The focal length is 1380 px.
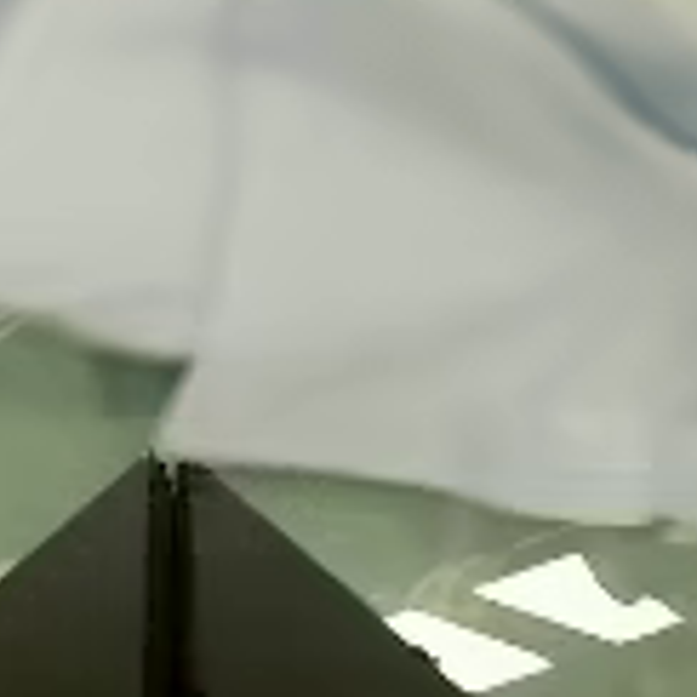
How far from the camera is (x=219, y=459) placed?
0.391m

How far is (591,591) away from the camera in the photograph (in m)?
0.465

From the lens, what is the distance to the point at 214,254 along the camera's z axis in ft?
1.241

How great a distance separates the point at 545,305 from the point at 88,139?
15.5 cm

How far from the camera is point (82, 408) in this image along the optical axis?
1.214 ft

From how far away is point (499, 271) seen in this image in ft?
1.378

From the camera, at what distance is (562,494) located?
0.447 meters

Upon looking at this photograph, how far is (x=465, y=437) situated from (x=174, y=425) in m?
0.096

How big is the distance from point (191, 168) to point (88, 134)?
3.1cm

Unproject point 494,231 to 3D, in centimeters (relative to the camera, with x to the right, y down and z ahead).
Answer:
(4.3, -3.5, 41.7)

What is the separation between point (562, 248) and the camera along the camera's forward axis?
430 mm

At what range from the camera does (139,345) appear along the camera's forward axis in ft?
1.226

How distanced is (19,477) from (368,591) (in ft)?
0.387

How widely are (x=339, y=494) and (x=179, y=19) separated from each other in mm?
147

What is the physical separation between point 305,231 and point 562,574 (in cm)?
15.0

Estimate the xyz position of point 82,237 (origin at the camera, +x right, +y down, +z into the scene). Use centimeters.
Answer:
(-7.0, -3.0, 36.0)

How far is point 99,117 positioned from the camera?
35.5 cm

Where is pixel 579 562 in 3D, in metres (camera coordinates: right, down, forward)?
(0.075, 0.070, 0.460)
